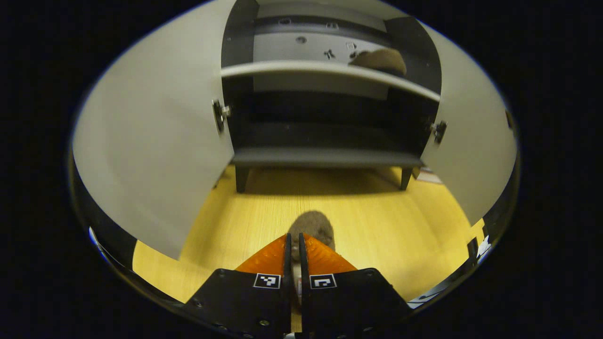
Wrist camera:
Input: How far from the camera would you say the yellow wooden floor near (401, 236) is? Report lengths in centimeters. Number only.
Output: 23.9
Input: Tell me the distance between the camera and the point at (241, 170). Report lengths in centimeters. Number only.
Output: 33.4
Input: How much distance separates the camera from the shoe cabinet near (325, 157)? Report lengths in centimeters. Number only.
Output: 28.2
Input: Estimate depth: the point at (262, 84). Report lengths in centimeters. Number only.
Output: 39.1
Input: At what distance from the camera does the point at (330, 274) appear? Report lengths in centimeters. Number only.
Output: 6.6
